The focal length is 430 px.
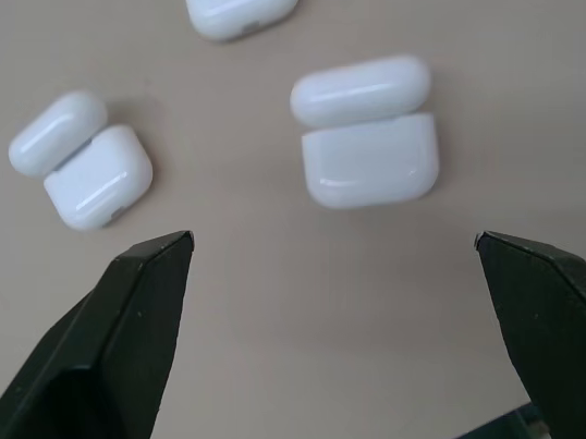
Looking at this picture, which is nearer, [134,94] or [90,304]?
[90,304]

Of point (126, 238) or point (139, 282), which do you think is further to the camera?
point (126, 238)

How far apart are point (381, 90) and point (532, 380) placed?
0.10 m

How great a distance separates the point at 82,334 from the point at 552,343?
0.249 ft

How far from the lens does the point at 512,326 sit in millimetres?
86

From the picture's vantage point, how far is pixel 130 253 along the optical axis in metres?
0.08

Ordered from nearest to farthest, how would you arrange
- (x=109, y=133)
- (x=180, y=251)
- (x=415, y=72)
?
1. (x=180, y=251)
2. (x=415, y=72)
3. (x=109, y=133)

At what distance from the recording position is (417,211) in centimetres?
15.6

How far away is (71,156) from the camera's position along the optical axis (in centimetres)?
18.8

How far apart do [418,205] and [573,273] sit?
0.282ft

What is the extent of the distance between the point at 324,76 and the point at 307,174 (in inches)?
1.40

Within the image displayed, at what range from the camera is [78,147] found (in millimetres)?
187

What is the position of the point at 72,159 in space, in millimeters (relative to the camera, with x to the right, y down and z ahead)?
(-97, -26, 188)

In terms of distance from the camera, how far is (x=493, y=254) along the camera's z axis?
96mm

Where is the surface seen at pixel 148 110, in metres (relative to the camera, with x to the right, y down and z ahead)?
(-0.068, -0.051, 0.202)

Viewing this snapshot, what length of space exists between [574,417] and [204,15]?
0.583 ft

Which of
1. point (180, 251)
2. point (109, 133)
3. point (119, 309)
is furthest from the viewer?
point (109, 133)

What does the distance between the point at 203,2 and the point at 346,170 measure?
0.09m

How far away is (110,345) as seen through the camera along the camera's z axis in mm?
60

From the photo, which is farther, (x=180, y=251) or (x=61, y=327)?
(x=180, y=251)

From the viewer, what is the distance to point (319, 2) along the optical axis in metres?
0.18

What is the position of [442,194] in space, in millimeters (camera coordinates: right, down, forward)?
(54, -9, 155)

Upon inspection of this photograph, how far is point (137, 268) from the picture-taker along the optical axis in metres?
0.07
